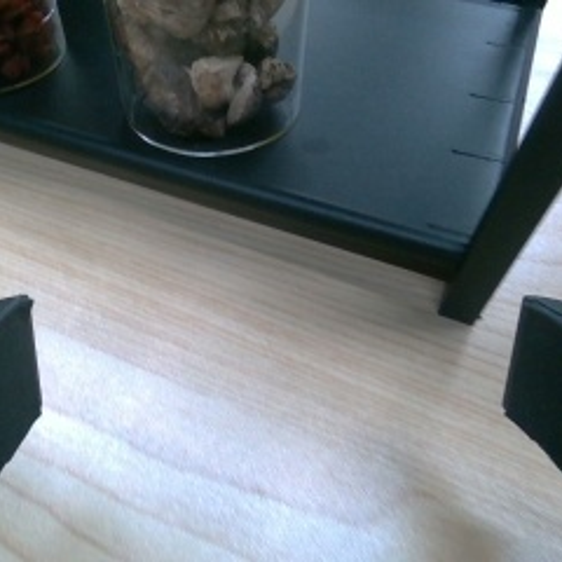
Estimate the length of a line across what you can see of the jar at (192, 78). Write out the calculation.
Physical size ≈ 6.1 cm
Opposite edges: (118, 78), (300, 78)
Size in the image = 300 − 118 = 182 px
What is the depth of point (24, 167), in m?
0.19
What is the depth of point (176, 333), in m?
0.14
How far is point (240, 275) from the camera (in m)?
0.15
